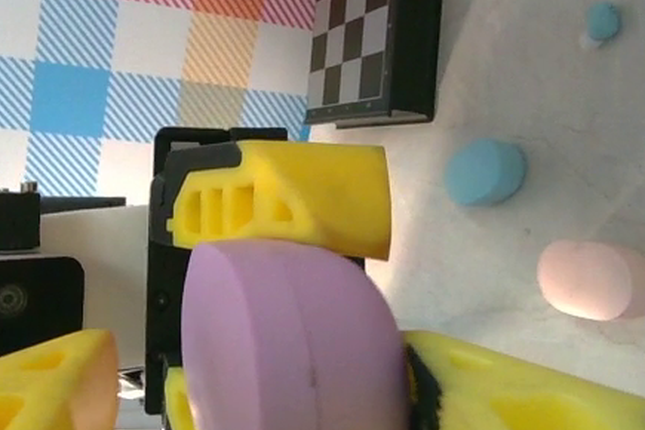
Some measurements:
[request] A person facing toward the camera: which side of the pink earbud at (598,279) is the light-blue earbud at (484,172) on for them, right or left?
[reply] Right.
[request] Pulling a blind down over this picture from the top, which disappears first: the pink earbud at (598,279) or the light-blue earbud at (484,172)?
[reply] The light-blue earbud.
[request] Wiping the photo from its right edge toward its left edge, which gets reached sooner, the smaller teal earbud at (601,20) or the light-blue earbud at (484,172)?
[reply] The smaller teal earbud.
[request] If the camera pans right, does the pink earbud at (598,279) leave the frame later or earlier than whatever is at the centre right now?
[reply] Later.
